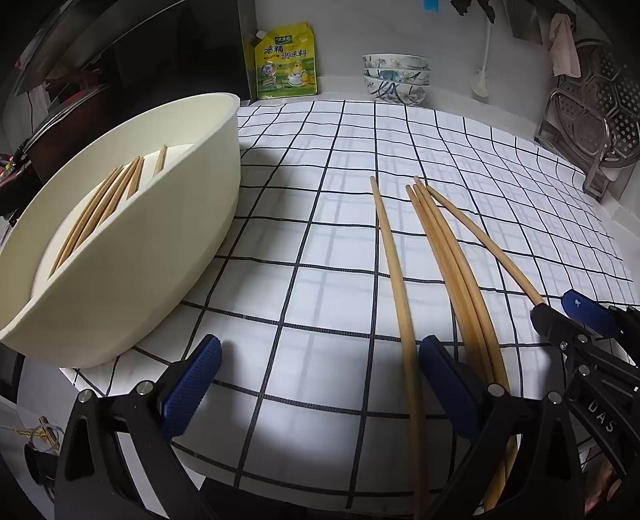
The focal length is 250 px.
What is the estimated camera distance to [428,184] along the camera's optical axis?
200 millimetres

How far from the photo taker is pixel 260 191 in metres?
0.198

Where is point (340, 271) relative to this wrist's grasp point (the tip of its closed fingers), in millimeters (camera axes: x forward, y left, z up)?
(14, -12, 33)

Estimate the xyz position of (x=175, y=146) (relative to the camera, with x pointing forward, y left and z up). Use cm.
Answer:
(22.9, 17.2, 14.5)

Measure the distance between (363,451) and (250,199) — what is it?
19.0cm

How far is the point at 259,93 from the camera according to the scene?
16.21 inches

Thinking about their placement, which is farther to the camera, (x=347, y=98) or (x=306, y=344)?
(x=347, y=98)

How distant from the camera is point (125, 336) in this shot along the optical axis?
0.306 ft

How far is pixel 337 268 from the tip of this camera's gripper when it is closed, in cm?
3.9

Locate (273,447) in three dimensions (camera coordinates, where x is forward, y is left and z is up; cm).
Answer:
(8.4, 2.0, -7.7)

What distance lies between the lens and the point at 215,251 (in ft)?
0.465

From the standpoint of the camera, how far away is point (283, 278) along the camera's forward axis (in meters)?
0.143

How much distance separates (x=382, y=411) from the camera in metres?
0.095

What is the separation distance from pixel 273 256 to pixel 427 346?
0.104 m

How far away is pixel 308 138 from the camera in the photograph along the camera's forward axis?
26.0cm

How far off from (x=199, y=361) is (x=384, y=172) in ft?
0.685

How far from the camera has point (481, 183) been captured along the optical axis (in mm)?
208

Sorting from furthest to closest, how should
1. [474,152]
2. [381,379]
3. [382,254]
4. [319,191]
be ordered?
[474,152] → [319,191] → [382,254] → [381,379]

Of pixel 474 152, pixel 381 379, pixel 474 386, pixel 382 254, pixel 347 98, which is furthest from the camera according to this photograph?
pixel 347 98

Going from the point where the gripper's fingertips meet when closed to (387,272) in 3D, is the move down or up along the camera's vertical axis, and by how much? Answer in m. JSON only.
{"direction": "up", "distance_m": 0.033}

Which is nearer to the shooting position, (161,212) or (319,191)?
(161,212)

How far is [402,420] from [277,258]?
0.116m

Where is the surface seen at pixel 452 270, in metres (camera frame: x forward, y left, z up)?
(0.138, -0.083, -0.001)

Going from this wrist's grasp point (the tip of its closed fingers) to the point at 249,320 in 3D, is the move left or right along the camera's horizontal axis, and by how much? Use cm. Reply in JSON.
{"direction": "left", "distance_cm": 3.7}

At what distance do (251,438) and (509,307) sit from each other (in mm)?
166

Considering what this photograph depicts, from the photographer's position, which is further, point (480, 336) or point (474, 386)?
point (480, 336)

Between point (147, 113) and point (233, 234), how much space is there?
21.8 centimetres
